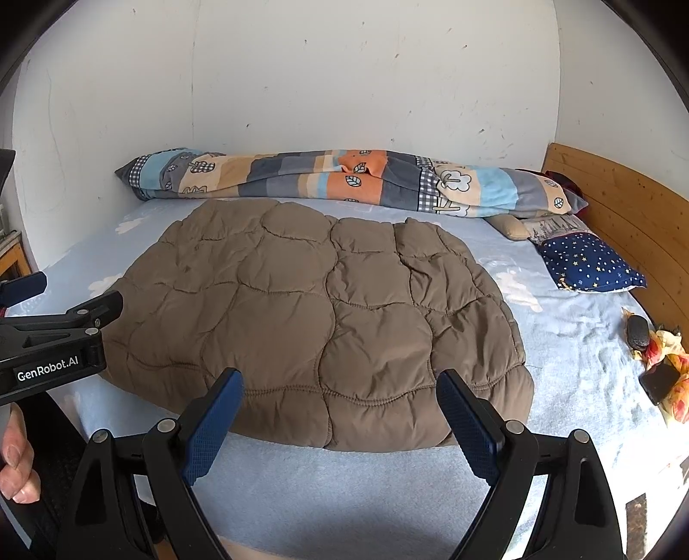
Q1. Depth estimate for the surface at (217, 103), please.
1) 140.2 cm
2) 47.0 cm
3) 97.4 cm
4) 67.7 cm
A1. 3

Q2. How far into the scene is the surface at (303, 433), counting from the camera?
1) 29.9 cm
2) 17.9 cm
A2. 2

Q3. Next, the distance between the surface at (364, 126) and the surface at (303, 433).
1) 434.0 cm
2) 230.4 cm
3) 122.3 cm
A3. 3

